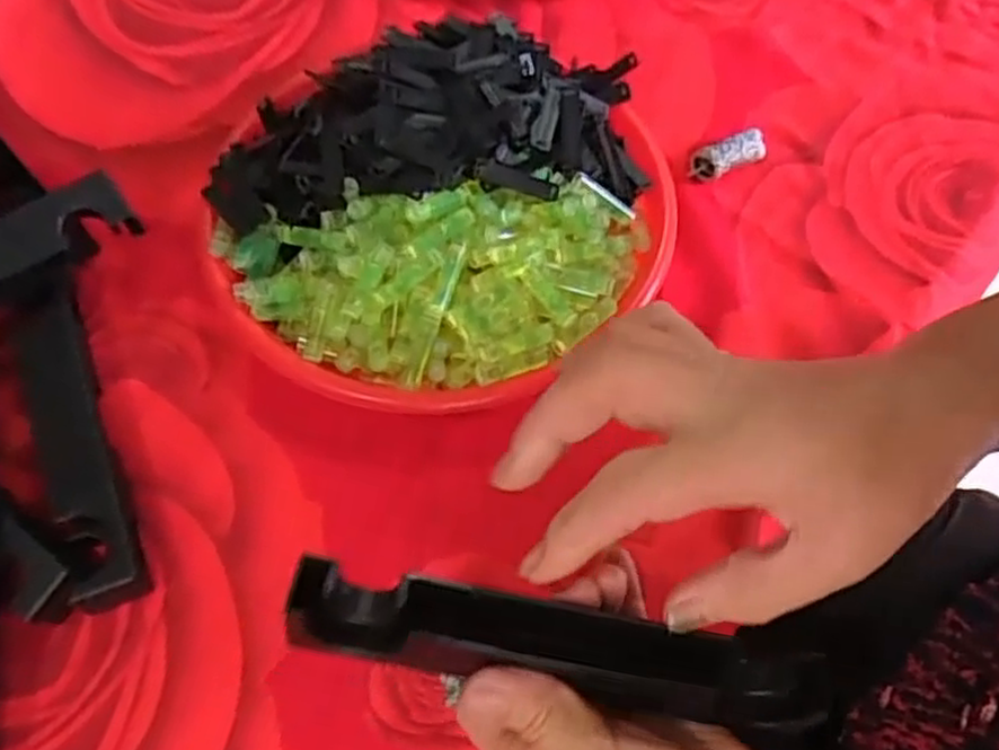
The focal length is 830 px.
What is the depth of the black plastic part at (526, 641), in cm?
30.4
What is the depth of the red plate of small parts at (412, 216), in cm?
45.3
